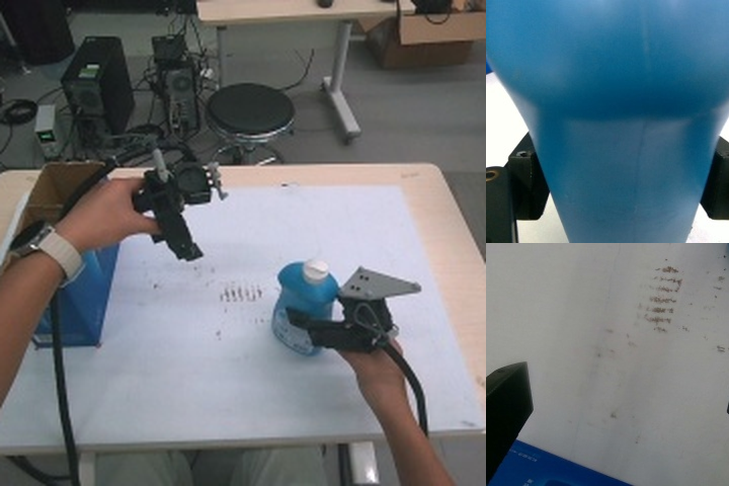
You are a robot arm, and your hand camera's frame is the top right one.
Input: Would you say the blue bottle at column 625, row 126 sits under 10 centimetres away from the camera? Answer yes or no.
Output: Yes
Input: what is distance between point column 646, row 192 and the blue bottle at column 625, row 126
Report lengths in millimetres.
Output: 25 millimetres
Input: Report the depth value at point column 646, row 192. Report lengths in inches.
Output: 2.4 inches
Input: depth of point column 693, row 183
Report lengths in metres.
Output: 0.064 metres
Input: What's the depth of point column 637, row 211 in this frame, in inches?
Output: 2.6 inches
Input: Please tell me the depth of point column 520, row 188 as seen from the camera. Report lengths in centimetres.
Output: 7.3 centimetres
